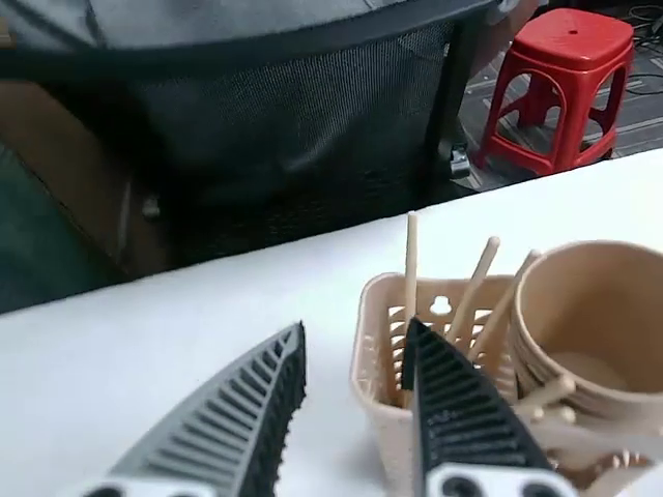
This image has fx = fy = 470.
camera-nearest of the spot at pixel (371,461) and the spot at pixel (597,130):
The spot at pixel (371,461).
deeper of the spot at pixel (579,362) and the spot at pixel (52,327):
The spot at pixel (52,327).
farther of the spot at pixel (567,157) and the spot at pixel (488,216):
The spot at pixel (567,157).
depth at the spot at pixel (434,286):
0.24 m.
